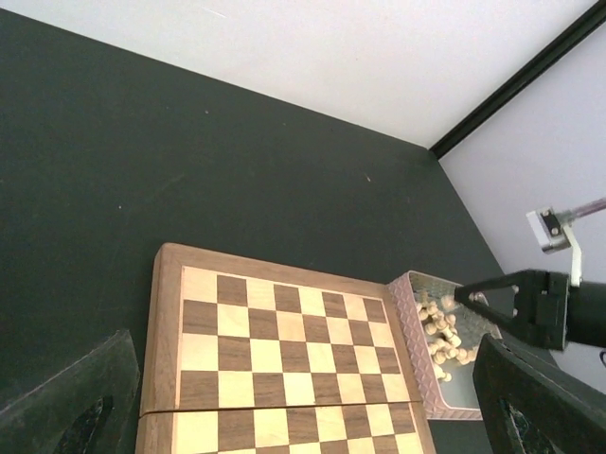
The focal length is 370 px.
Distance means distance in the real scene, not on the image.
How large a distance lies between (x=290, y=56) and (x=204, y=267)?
409 mm

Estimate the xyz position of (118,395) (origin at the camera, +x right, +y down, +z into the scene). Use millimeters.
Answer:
(-44, 39, 87)

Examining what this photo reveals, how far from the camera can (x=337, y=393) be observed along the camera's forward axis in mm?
351

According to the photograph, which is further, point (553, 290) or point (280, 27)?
point (280, 27)

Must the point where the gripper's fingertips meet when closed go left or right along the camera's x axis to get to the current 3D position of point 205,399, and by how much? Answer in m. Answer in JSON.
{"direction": "left", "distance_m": 0.076}

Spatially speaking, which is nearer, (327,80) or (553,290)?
(553,290)

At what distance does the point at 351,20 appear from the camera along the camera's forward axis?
1.889 ft

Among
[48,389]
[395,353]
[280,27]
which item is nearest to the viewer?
[48,389]

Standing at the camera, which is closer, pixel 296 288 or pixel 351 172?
pixel 296 288

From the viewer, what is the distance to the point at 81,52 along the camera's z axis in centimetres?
44.4

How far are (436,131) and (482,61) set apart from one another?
0.19 metres

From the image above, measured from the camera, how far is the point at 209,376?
0.964 ft

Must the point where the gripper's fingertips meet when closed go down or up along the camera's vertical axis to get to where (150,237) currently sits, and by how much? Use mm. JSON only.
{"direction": "up", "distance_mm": 25}

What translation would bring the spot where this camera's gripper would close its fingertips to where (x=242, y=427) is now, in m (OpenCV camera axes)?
(-0.048, 0.121, 0.191)

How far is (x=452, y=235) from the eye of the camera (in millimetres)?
724

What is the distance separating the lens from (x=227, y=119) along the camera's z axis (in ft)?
1.73

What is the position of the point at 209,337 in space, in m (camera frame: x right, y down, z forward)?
(-0.080, 0.091, 0.312)

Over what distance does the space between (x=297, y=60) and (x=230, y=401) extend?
0.53 m

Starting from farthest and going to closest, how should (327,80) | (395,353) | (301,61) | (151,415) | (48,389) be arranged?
(327,80) → (301,61) → (395,353) → (151,415) → (48,389)

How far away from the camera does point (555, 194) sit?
73.9cm

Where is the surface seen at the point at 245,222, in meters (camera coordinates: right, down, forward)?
(-0.069, -0.008, 0.438)

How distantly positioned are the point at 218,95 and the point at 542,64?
2.187 feet

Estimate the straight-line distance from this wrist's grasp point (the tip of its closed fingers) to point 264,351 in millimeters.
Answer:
252

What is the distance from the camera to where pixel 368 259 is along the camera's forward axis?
53.0 centimetres

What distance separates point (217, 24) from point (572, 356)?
837mm

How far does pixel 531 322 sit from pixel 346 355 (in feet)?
0.58

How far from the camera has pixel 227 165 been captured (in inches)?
18.75
